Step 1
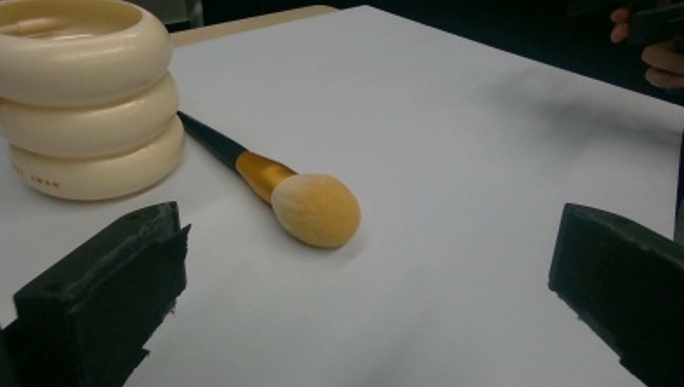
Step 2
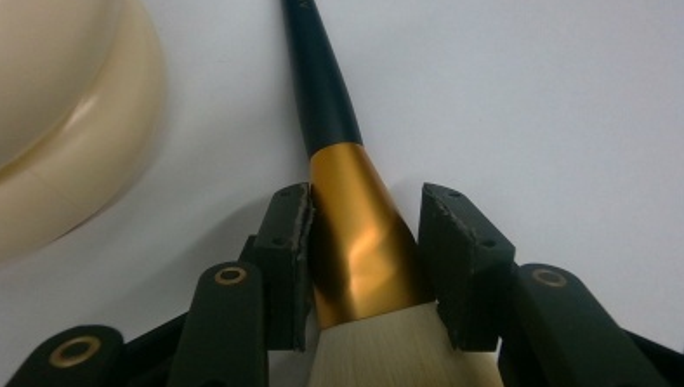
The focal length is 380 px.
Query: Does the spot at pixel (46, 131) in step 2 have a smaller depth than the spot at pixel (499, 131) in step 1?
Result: yep
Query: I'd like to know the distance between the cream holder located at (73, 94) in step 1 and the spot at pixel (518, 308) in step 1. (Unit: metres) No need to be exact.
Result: 0.26
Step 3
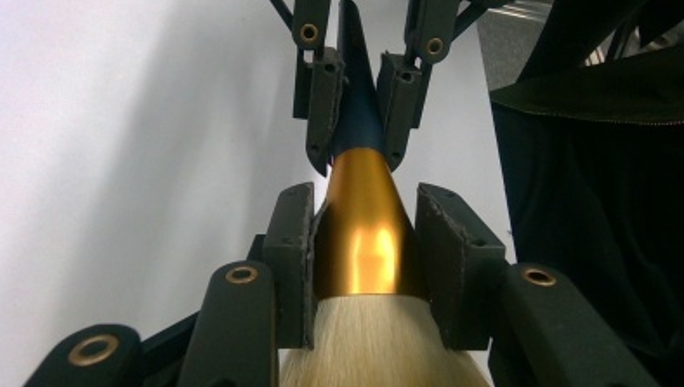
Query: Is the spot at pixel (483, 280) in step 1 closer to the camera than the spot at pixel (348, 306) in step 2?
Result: nope
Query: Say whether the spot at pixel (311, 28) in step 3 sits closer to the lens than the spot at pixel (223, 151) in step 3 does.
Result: yep
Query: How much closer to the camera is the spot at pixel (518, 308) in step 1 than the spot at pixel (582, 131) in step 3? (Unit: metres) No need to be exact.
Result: 0.12
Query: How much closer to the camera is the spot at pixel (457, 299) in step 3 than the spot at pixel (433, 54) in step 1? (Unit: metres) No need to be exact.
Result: 0.46
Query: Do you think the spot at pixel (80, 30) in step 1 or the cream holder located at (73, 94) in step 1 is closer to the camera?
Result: cream holder located at (73, 94) in step 1
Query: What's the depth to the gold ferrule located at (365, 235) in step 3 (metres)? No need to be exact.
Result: 0.08
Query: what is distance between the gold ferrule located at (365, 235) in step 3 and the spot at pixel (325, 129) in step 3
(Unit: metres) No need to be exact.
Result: 0.04
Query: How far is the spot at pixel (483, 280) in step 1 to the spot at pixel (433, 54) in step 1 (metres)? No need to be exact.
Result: 0.39
